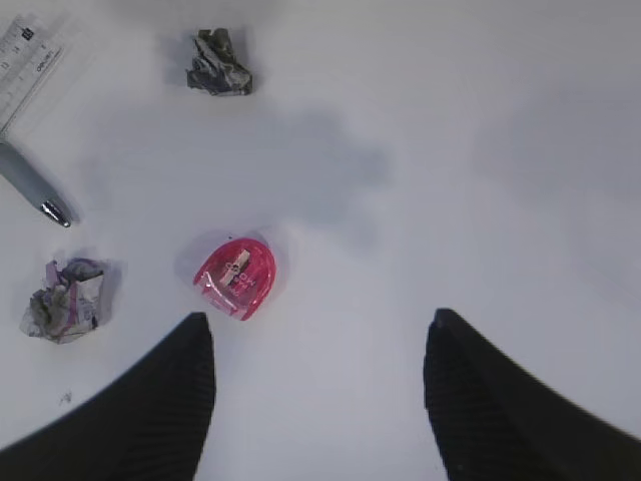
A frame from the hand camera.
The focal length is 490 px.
> Is the red pencil sharpener at x=236, y=276 leftward or rightward of the gripper?
Options: left | right
left
